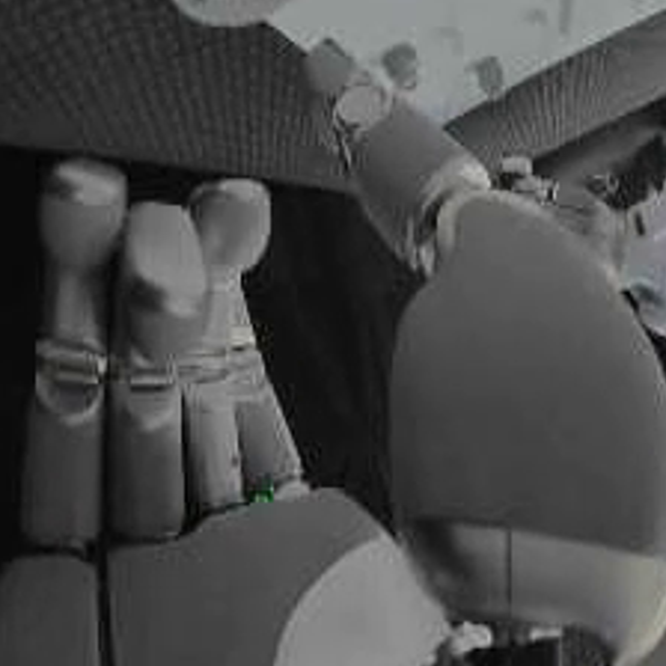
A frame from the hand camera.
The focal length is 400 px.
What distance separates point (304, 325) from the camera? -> 37.1 inches
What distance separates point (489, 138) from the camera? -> 18.8 inches
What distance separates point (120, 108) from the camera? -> 7.5 inches
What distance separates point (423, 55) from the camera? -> 9.5 inches
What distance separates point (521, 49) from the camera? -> 10.4 inches
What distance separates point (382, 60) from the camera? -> 9.1 inches
